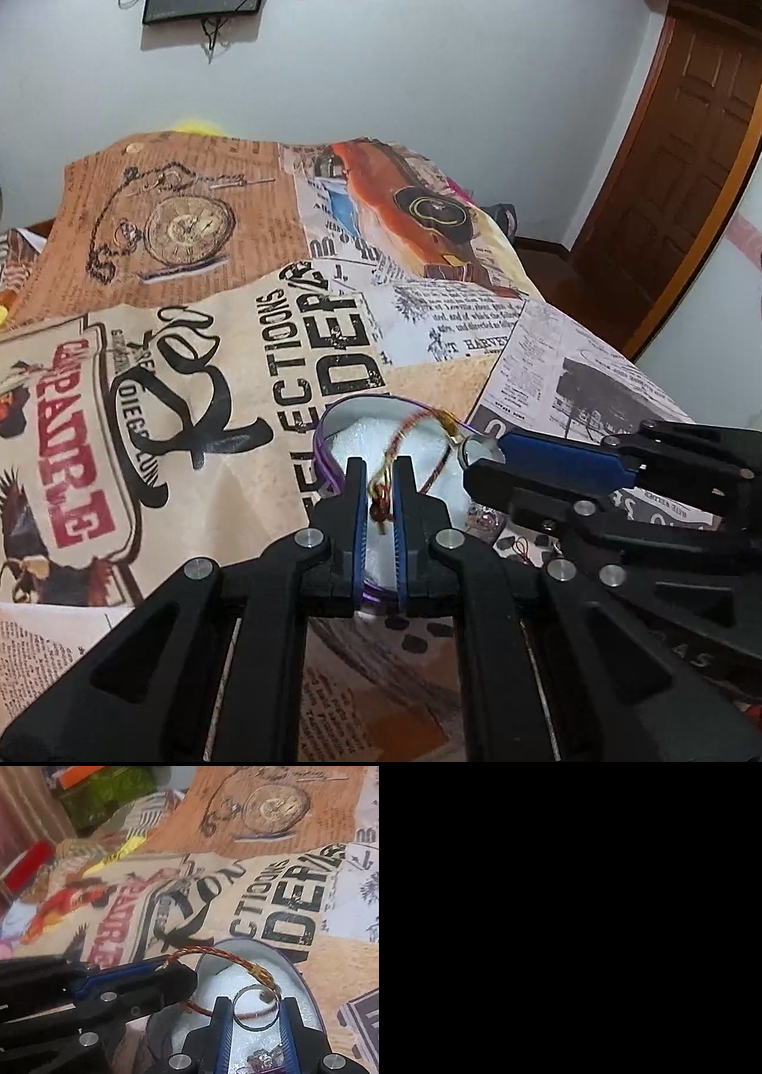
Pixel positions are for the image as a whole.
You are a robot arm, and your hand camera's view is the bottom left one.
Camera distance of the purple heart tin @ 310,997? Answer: 14.3cm
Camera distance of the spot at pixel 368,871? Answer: 22.4cm
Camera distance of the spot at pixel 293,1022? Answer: 9.4cm
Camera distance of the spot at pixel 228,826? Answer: 51.0cm
